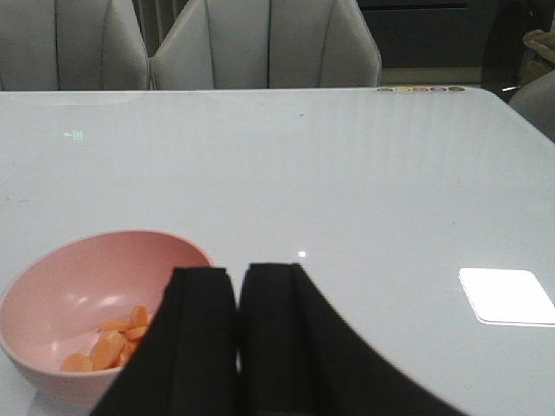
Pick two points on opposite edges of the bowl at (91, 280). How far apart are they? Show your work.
True span ≈ 13.3 cm
Opposite edges: (25, 376), (145, 230)
Span in pixels = √((145 - 25)² + (376 - 230)²) = 189 px
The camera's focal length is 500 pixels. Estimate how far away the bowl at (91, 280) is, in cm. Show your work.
Distance from the camera = focal length × true span / span in pixels = 500 × 13.3 / 189 = 35.2 cm
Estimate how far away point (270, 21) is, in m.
1.10
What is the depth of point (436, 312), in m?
0.37
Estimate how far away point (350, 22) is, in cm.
100.3
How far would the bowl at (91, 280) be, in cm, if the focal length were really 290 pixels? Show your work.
Distance from the camera = focal length × true span / span in pixels = 290 × 13.3 / 189 = 20.4 cm
